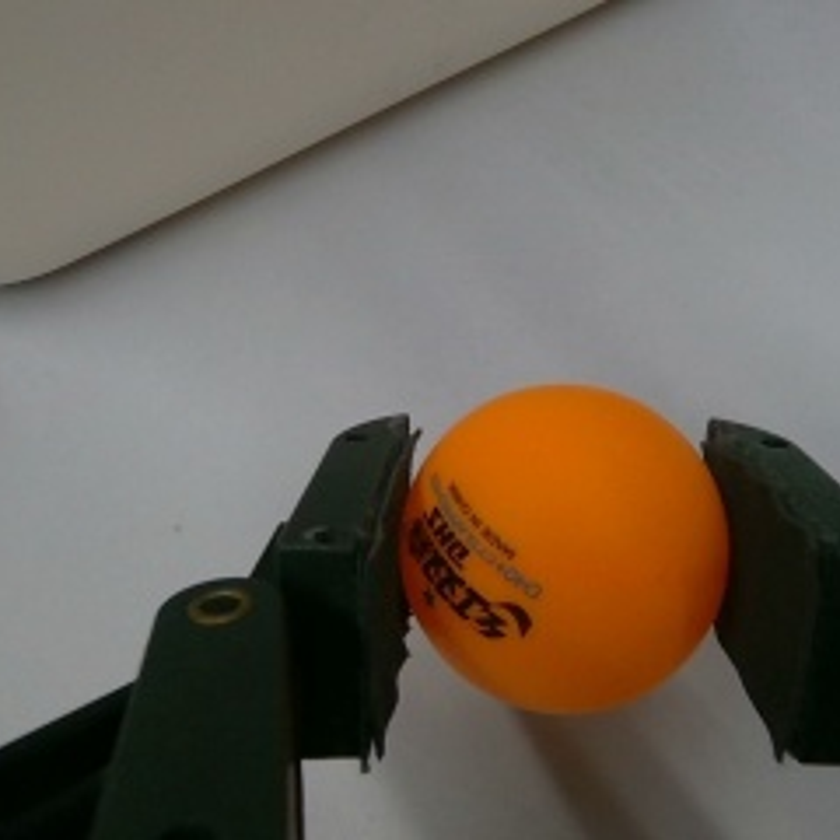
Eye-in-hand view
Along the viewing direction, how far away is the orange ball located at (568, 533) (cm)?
The camera is 6.9 cm from the orange ball located at (568, 533).
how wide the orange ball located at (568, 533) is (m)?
roughly 0.032 m
